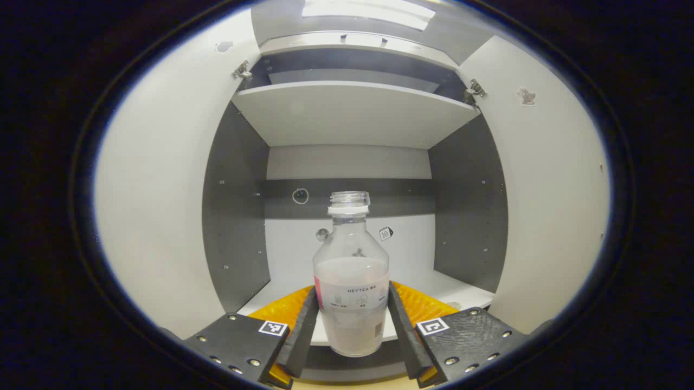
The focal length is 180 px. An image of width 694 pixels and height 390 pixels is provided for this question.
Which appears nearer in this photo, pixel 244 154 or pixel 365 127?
pixel 244 154

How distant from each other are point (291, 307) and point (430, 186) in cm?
53.0

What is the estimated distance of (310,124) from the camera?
37.1 centimetres

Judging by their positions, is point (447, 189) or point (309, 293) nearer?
point (309, 293)

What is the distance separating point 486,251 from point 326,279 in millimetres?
361

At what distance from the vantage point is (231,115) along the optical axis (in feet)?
0.787

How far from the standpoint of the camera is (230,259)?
0.799 ft

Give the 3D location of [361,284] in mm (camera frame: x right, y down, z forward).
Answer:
(10, 65, 102)

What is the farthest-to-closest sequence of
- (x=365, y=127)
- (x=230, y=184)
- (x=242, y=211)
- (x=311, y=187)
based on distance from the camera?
(x=311, y=187)
(x=365, y=127)
(x=242, y=211)
(x=230, y=184)

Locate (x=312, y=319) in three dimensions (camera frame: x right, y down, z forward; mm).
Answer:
(-26, 102, 97)

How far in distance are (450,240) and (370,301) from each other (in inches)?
16.40

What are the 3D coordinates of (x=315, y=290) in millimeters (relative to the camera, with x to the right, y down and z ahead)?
(-27, 90, 127)

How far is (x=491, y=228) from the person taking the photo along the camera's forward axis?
263 millimetres

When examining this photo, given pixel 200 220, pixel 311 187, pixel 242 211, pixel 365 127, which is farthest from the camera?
pixel 311 187

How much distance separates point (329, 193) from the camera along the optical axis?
0.466 metres

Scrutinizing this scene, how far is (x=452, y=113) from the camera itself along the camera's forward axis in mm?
294

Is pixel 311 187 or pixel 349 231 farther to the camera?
pixel 311 187

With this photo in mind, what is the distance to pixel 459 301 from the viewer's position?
24.5 cm

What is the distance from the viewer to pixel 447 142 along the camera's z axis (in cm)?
41.0

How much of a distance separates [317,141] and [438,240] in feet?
1.630

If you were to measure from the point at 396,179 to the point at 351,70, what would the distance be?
37.7 centimetres

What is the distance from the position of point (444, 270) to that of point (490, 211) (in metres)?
0.261

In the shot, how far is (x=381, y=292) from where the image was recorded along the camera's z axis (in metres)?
0.109
